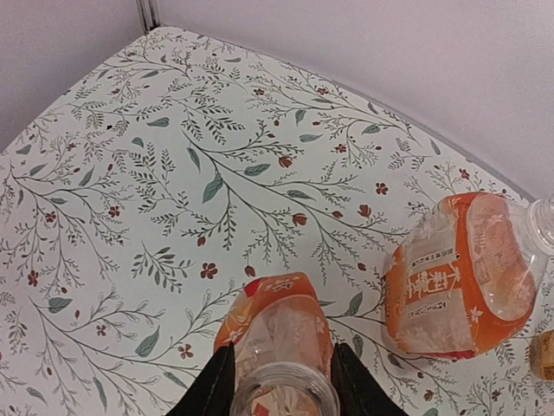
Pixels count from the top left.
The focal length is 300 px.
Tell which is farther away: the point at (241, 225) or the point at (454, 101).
point at (454, 101)
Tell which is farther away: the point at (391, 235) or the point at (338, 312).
point at (391, 235)
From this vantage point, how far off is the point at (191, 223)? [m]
0.291
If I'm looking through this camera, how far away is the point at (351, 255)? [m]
0.289
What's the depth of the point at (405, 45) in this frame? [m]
0.329
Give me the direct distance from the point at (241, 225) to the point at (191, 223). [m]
0.052
